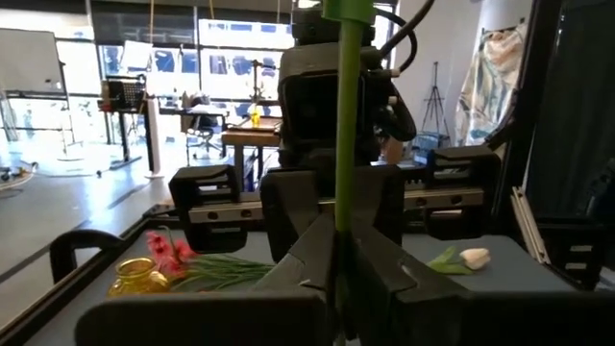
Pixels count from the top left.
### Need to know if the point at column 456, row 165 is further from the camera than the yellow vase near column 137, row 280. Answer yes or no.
no

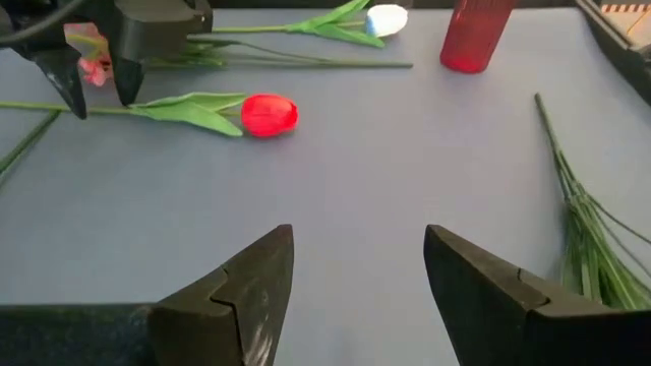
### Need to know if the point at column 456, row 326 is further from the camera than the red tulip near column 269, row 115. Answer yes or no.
no

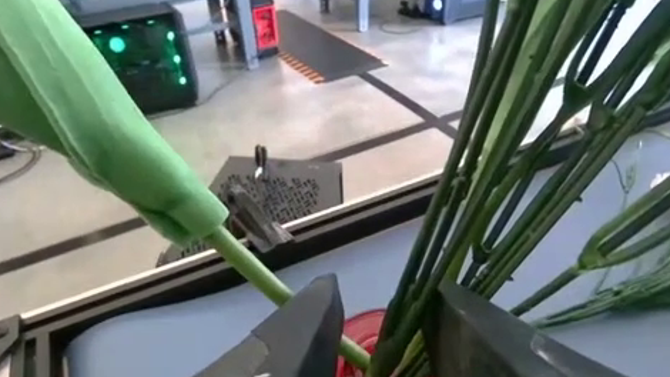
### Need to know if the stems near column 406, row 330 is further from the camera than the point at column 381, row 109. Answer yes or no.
no

